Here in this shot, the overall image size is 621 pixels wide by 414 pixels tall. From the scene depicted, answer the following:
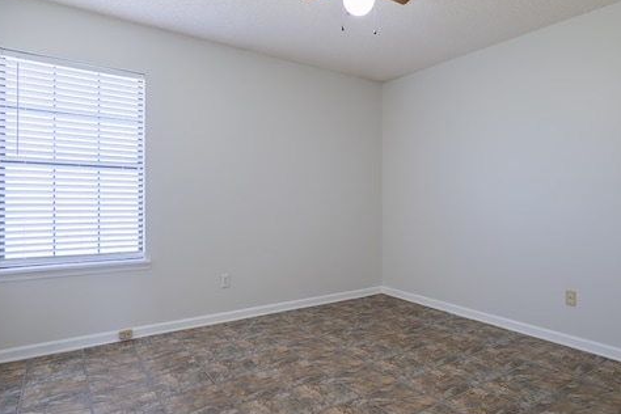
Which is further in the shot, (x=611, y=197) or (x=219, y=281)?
(x=219, y=281)

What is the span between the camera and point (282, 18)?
3232mm

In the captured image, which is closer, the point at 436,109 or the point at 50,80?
the point at 50,80

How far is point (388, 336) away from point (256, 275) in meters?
1.39

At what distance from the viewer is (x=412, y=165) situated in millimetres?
4495

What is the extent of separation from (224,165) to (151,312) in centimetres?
140

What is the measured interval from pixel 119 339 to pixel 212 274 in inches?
34.3

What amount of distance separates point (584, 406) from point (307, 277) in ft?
8.83

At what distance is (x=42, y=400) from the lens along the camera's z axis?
2476 mm

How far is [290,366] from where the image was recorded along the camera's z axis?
287cm

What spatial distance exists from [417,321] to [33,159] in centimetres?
336

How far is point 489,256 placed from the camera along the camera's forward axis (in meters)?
3.68

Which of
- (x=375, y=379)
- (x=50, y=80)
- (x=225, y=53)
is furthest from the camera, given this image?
(x=225, y=53)

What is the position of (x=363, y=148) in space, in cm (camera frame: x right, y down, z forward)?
(63, -68, 475)

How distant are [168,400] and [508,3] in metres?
3.43

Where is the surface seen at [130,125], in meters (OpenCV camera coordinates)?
(-1.45, -0.67, 3.45)

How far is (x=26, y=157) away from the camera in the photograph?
3.06 metres

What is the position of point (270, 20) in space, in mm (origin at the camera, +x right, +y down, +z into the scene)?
(-308, -1480, 3265)

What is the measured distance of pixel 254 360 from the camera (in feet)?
9.76

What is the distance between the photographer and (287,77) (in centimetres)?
420

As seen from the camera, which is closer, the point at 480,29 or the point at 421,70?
the point at 480,29

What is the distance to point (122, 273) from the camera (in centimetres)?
340

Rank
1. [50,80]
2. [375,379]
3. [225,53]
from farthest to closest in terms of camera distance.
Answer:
[225,53] → [50,80] → [375,379]
